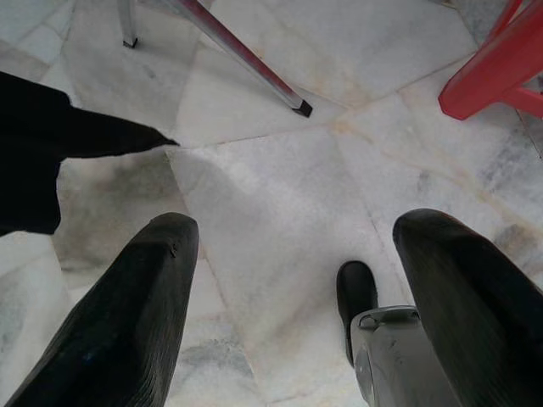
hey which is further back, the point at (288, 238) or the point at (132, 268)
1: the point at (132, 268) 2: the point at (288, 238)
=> 2
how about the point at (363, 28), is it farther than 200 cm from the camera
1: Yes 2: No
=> 2
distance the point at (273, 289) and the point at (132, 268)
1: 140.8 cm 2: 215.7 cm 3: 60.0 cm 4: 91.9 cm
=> 3
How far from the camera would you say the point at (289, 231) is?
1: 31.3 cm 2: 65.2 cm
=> 2
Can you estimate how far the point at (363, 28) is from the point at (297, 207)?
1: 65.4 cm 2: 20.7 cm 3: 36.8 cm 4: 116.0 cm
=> 3
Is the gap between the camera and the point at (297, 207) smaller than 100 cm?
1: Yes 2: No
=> 1
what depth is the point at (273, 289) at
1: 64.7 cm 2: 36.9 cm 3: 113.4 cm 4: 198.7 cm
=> 1
